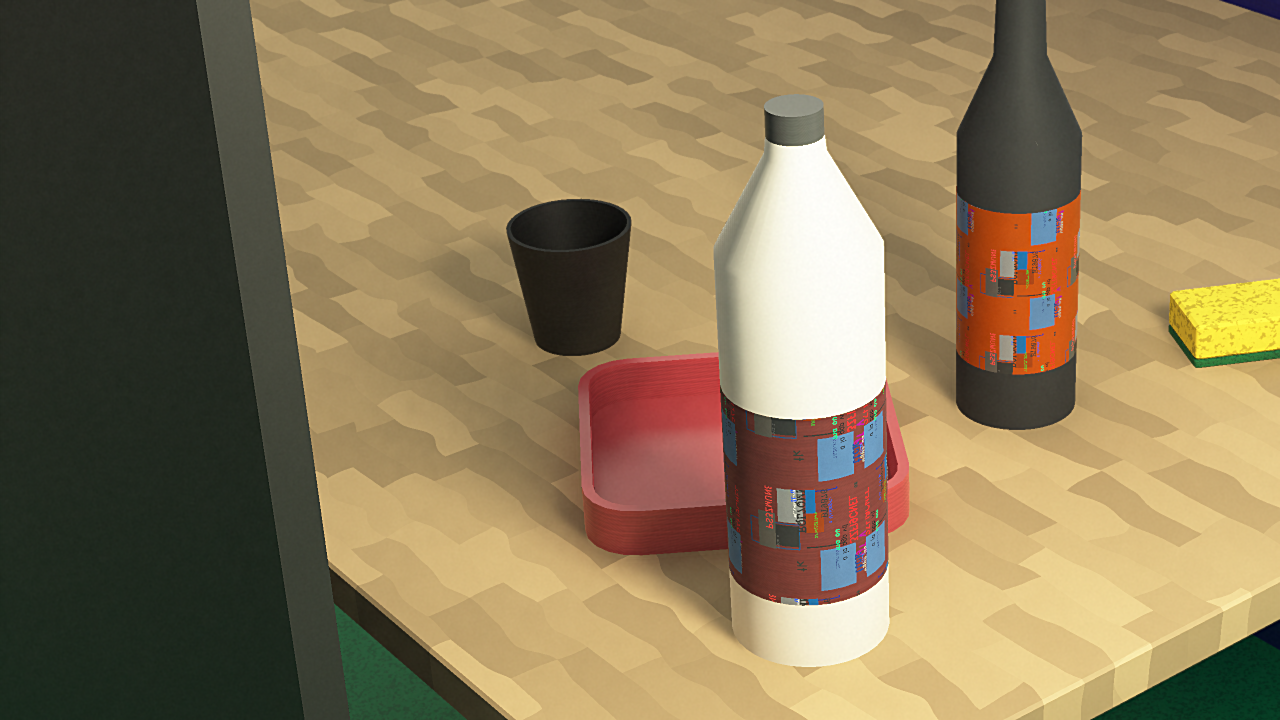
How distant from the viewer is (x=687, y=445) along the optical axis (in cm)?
156.2

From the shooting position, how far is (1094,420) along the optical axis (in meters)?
1.56

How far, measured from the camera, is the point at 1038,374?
154.3 centimetres

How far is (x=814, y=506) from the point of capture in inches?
51.14

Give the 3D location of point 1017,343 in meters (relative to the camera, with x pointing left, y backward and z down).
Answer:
(-0.234, -1.531, -0.010)

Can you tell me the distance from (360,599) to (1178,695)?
1.16m

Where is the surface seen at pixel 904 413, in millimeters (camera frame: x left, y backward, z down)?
(-170, -1587, 34)

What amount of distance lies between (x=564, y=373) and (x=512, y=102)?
1.624ft

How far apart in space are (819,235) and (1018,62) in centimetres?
28.9

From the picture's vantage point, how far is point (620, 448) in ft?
5.13

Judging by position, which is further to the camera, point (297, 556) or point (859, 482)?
point (859, 482)

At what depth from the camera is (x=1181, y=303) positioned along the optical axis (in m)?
1.63

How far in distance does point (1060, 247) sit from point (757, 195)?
0.33 metres

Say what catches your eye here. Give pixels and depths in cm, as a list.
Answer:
- bottle (803, 402): 127.0 cm

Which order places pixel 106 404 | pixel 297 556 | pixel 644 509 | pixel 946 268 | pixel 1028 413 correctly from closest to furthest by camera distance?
pixel 297 556 < pixel 106 404 < pixel 644 509 < pixel 1028 413 < pixel 946 268

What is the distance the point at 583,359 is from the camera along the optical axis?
167.9 cm

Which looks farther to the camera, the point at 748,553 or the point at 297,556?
the point at 748,553

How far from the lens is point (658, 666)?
1.36 m
